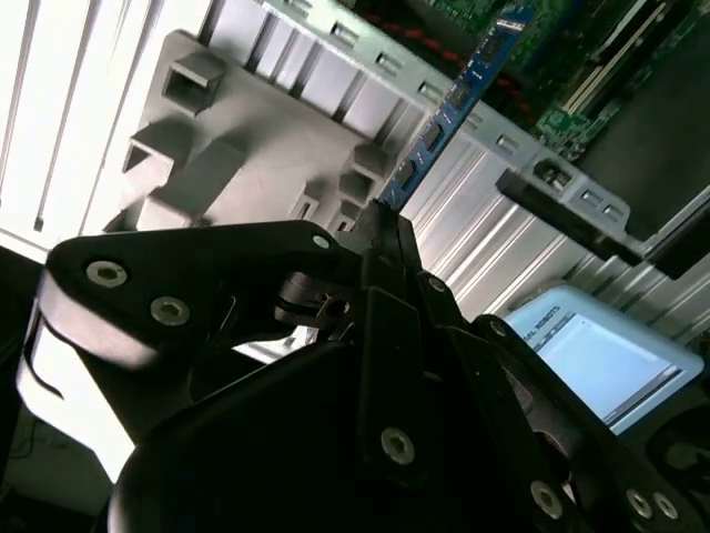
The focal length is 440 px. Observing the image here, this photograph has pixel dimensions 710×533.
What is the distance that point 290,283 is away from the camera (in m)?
0.11

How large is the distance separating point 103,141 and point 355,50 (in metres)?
0.30

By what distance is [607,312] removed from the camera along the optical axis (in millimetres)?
429

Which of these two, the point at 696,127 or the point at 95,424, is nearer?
the point at 95,424

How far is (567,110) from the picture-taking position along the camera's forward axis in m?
0.34

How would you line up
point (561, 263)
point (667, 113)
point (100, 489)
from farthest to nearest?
point (100, 489), point (561, 263), point (667, 113)

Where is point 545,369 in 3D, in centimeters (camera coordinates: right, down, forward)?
(5.0, 2.8, 11.5)

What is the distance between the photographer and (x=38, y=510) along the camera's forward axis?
2037 mm

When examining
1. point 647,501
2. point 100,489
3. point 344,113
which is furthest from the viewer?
point 100,489

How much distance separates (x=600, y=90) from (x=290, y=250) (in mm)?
332

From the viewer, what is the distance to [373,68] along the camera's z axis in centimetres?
18.9

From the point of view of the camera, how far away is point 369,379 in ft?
0.25

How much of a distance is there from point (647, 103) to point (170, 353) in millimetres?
373

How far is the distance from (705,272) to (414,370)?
481 mm

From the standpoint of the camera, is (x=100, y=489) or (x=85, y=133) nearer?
(x=85, y=133)

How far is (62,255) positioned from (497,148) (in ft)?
0.60

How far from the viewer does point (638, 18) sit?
0.824 feet

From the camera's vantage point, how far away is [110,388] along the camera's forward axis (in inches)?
2.72

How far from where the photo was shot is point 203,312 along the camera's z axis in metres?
0.08

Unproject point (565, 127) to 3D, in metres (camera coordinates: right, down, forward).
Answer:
(0.170, -0.109, 0.350)

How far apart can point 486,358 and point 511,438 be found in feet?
0.07

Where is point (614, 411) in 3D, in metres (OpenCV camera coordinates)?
(0.312, 0.178, 0.521)

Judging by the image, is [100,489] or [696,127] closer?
[696,127]
